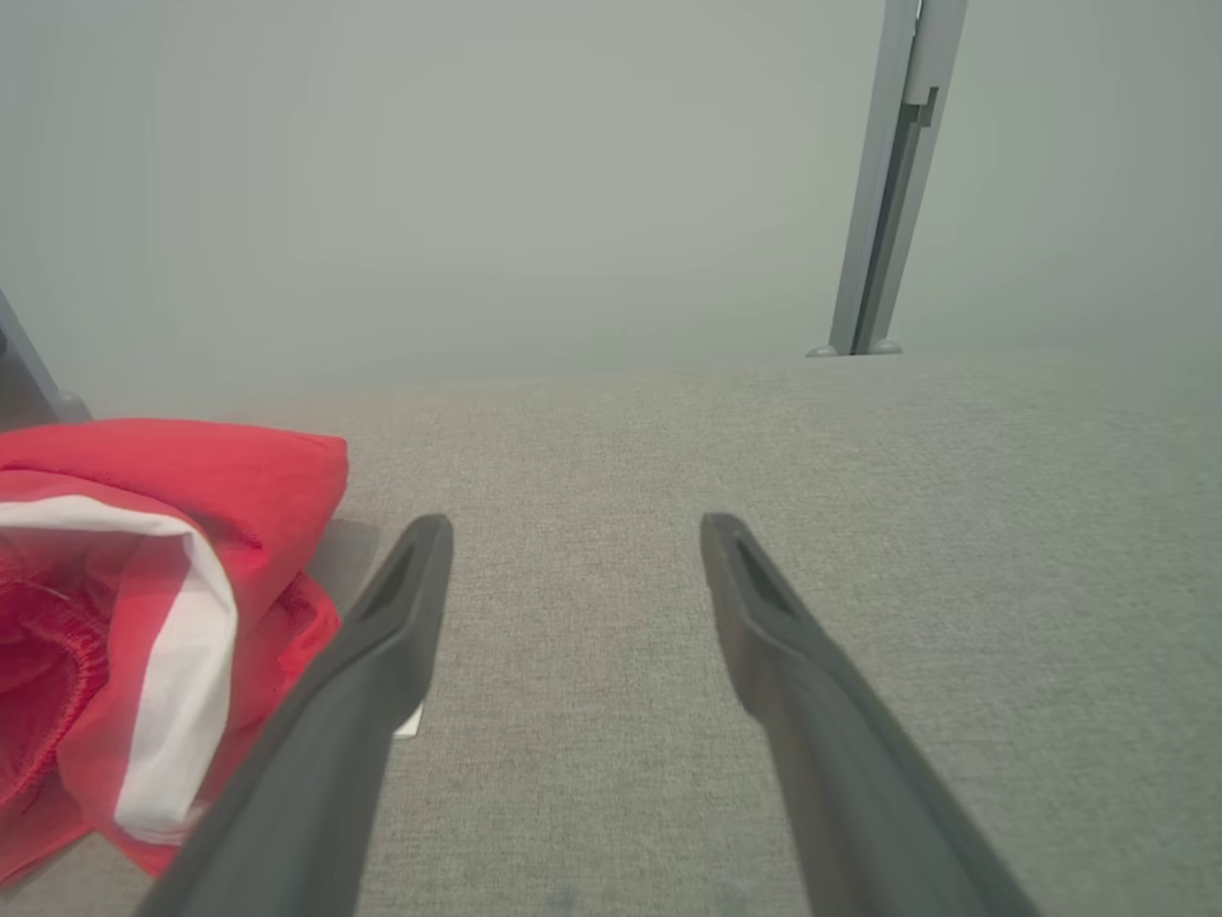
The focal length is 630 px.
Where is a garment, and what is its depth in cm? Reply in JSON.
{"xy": [54, 624], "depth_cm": 19.3}
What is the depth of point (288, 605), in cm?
24.1
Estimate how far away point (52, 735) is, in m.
0.193
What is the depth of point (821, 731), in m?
0.066
